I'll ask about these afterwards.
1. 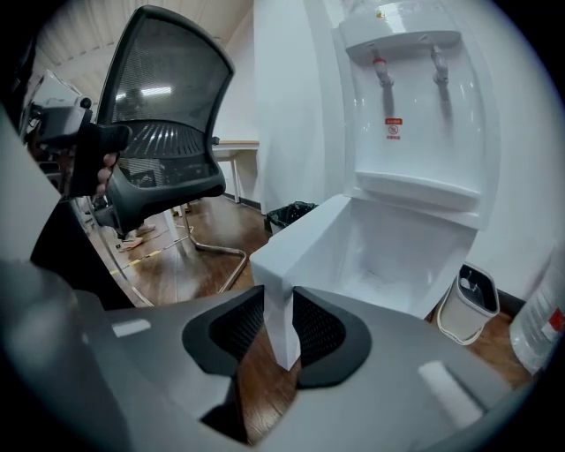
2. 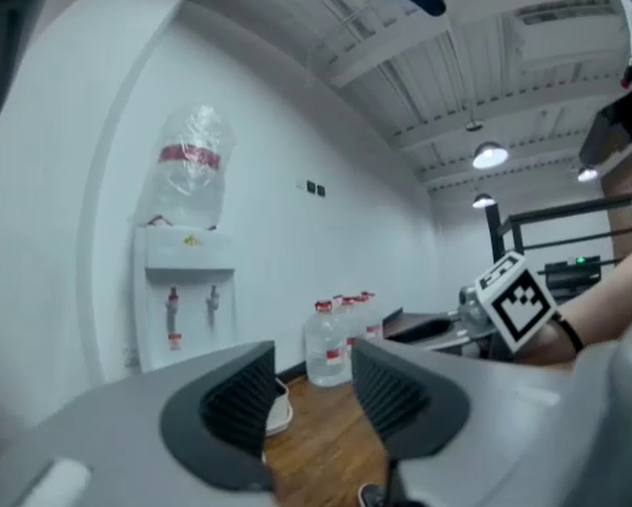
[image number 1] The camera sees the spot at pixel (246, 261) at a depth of 0.664 m.
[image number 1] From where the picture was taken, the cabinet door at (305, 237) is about 0.131 m away.
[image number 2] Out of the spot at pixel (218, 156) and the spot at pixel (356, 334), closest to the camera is the spot at pixel (218, 156).
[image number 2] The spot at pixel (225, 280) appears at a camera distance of 0.525 m.
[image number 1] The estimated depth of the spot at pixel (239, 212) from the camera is 1.572 m.
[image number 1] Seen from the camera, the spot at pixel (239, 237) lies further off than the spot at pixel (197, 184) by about 0.560 m.
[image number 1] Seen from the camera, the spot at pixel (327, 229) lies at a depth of 0.146 m.
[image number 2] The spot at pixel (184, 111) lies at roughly 0.465 m from the camera.
